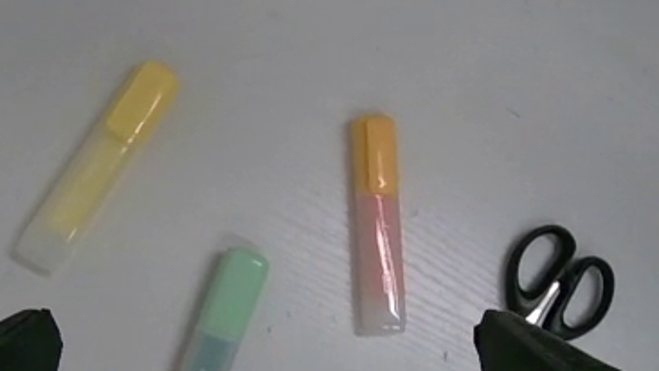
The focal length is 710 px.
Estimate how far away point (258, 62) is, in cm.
37.9
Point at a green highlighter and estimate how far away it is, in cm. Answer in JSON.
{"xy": [204, 366], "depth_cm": 33.9}
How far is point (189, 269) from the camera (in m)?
0.355
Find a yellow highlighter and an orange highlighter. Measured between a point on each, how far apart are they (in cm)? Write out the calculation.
Yellow highlighter: pixel (96, 164), depth ~ 34.5 cm
Orange highlighter: pixel (375, 222), depth ~ 37.2 cm
Gap in the image plane ~ 14.2 cm
Depth gap = 37.2 - 34.5 = 2.7 cm
Total distance = sqrt(gap in the image plane**2 + depth gap**2) = sqrt(14.2**2 + 2.7**2) = 14.5 cm
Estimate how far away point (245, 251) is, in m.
0.353
